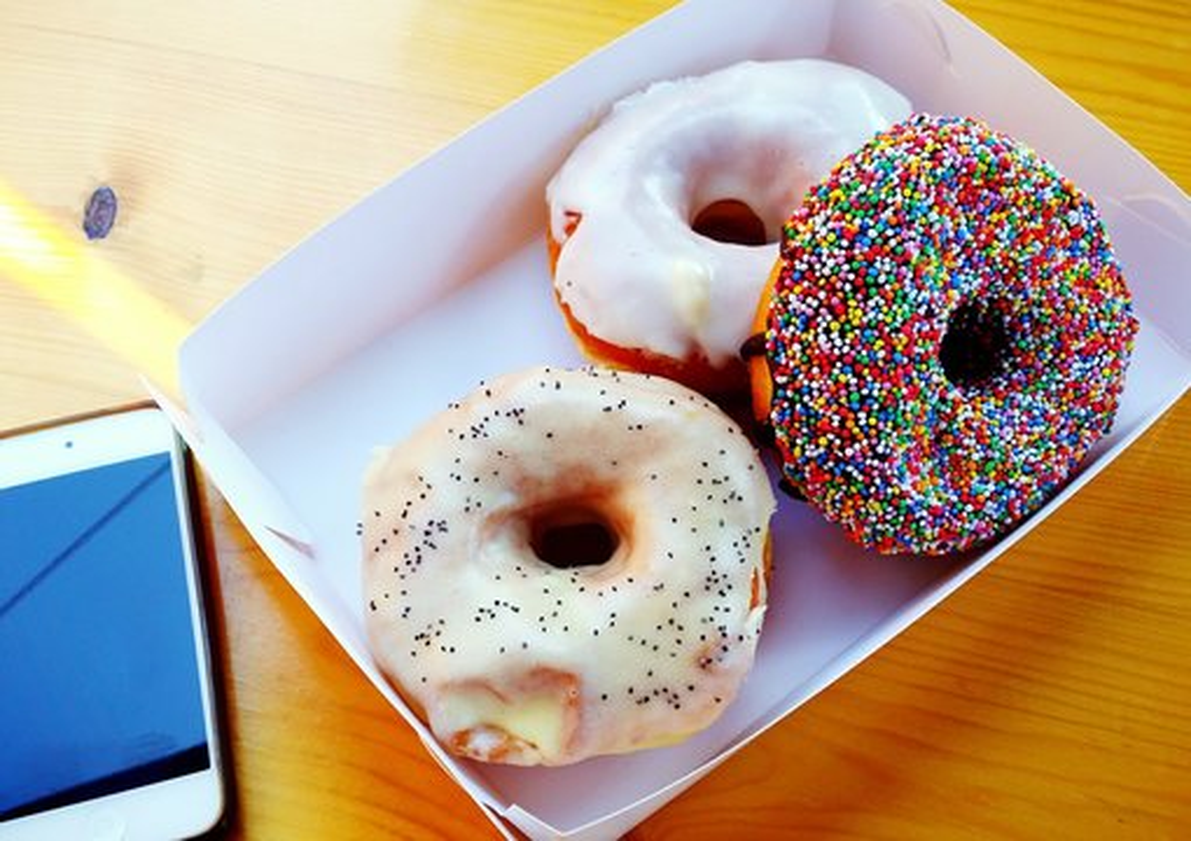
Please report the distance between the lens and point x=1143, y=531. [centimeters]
47.7 cm
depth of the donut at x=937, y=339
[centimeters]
44.9 cm
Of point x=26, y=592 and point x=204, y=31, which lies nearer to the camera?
point x=26, y=592
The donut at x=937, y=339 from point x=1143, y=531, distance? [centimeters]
7.2 cm
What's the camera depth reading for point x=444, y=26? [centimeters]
53.1 cm
